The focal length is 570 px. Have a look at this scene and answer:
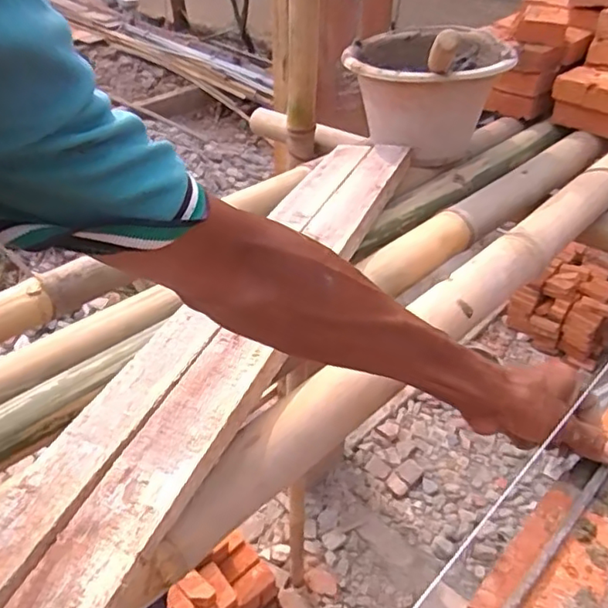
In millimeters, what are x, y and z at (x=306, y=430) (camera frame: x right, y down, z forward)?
(1, 107, 503)

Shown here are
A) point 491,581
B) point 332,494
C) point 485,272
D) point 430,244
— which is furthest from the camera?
point 332,494

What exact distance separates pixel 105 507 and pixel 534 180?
740mm

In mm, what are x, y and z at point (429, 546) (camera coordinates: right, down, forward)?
(524, 1016, 2548)

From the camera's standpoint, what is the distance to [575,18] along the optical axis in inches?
40.07

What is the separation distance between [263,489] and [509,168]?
68.4 centimetres

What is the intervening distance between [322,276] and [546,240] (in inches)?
16.93

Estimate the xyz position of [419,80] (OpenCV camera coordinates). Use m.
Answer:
(0.159, -0.312, 0.775)

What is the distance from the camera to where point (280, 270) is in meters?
0.38

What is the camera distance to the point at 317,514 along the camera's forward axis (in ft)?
8.37

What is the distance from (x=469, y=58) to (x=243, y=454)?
2.507ft

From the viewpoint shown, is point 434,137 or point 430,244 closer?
point 430,244

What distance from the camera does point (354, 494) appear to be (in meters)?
2.61

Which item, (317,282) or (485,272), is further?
(485,272)

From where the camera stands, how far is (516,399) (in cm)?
47.0

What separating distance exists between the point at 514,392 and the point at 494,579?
0.457 ft

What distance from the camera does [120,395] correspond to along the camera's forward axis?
47.5cm

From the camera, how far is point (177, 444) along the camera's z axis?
435mm

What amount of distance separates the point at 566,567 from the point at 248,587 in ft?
6.11

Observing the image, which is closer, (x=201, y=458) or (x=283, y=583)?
(x=201, y=458)

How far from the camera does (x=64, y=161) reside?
9.08 inches

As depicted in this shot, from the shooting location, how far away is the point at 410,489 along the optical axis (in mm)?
2696

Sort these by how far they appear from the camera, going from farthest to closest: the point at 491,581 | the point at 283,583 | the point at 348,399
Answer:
the point at 283,583 > the point at 348,399 > the point at 491,581
